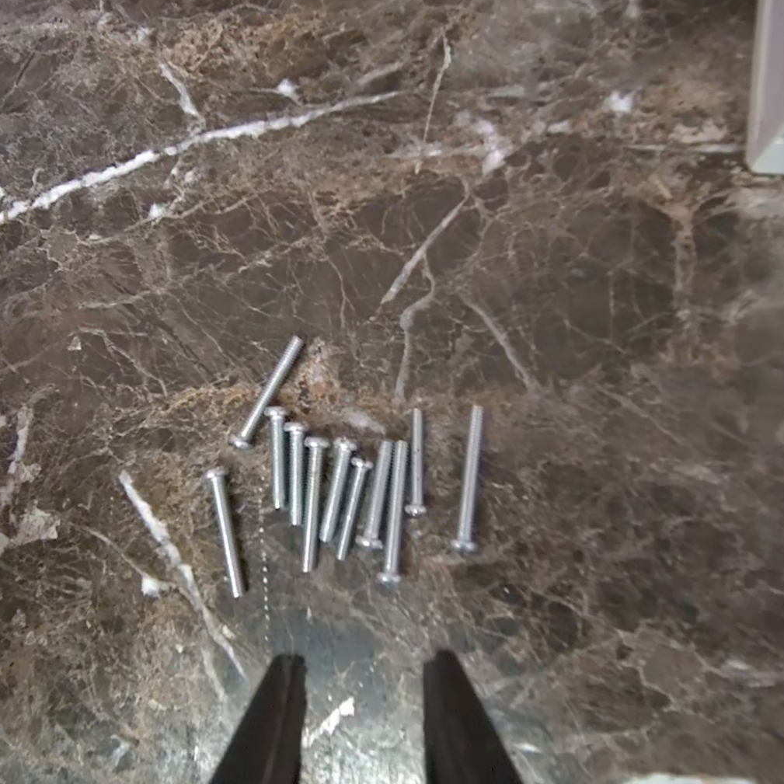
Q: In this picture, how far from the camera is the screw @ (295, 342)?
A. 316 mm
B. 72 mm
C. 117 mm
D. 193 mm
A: D. 193 mm
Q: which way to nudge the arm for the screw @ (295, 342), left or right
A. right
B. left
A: B. left
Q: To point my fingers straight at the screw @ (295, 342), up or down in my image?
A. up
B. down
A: A. up
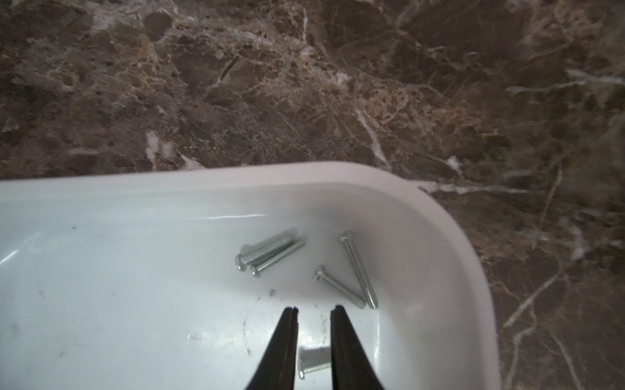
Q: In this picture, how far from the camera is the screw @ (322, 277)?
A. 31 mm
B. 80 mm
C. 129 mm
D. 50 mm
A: C. 129 mm
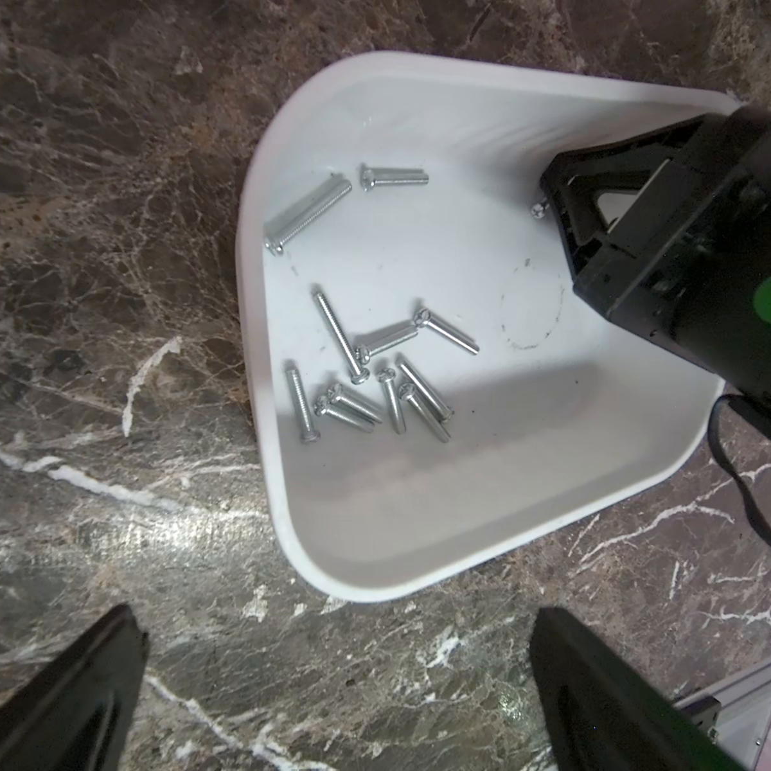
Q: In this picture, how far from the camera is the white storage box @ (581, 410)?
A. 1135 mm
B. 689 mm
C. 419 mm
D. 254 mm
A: D. 254 mm
